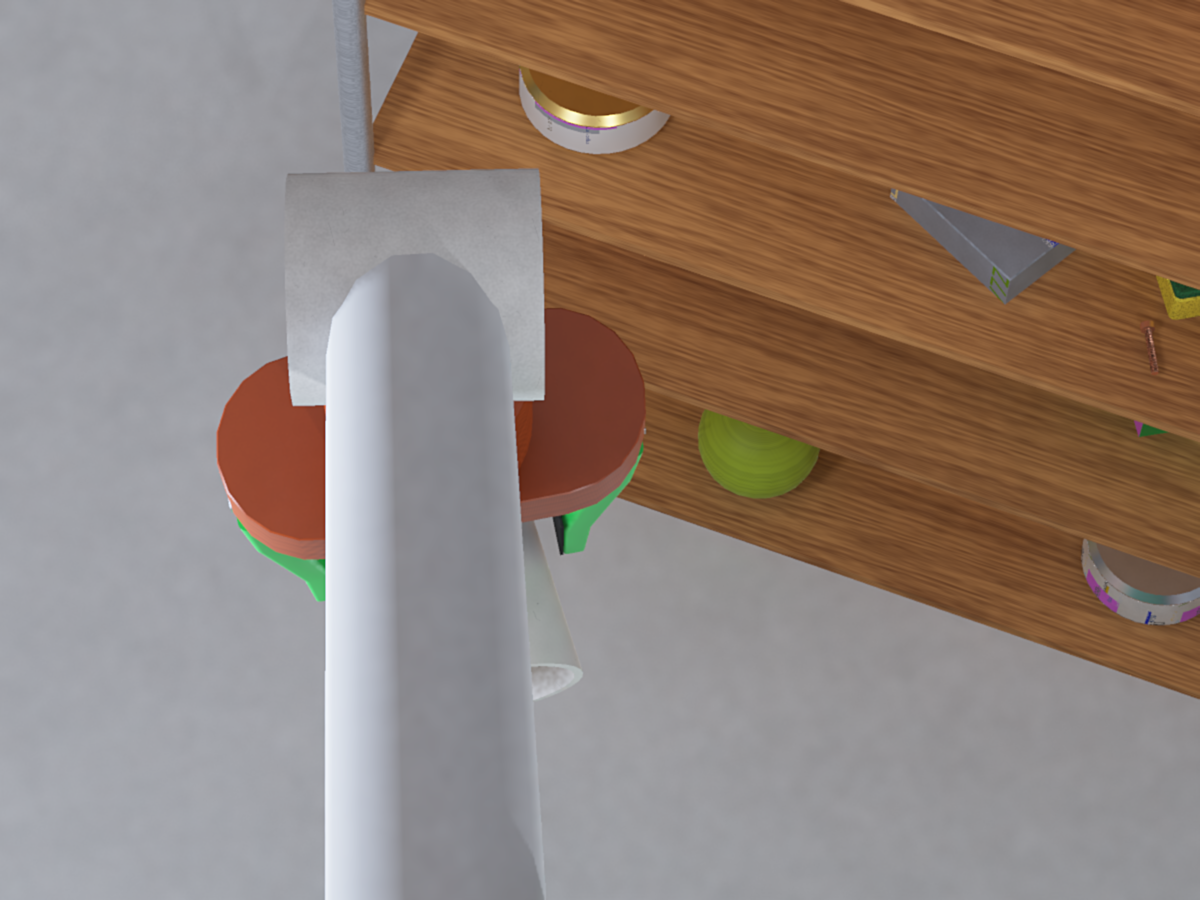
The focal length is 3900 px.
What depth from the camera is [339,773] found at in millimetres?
858

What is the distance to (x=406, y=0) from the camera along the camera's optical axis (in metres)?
1.971

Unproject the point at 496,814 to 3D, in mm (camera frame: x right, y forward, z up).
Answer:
(-22, 836, -78)

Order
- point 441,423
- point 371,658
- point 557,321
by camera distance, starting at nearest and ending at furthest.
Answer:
point 371,658
point 441,423
point 557,321

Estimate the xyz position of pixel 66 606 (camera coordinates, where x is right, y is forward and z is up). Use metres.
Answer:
(-0.311, 2.278, -0.091)

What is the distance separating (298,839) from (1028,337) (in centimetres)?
51.1

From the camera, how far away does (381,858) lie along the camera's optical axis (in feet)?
2.698

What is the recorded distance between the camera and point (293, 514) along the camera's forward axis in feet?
3.810

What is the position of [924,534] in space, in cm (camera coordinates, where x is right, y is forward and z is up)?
(19.1, 230.2, -5.0)

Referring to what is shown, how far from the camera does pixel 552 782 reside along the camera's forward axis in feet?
7.315

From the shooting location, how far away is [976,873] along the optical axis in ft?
7.242

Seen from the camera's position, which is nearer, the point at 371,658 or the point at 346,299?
the point at 371,658

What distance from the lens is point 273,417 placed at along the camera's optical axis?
116.9cm

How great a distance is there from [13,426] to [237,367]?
13.8cm

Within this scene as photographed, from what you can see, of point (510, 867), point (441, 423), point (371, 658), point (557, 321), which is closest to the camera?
point (510, 867)

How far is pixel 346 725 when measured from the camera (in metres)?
0.868

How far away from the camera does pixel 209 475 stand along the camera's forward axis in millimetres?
2321

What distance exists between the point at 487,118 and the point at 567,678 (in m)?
0.823

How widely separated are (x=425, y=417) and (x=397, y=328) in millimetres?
40

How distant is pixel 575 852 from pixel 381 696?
135.5cm

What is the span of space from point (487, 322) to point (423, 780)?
0.191 metres

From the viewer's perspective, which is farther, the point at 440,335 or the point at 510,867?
the point at 440,335
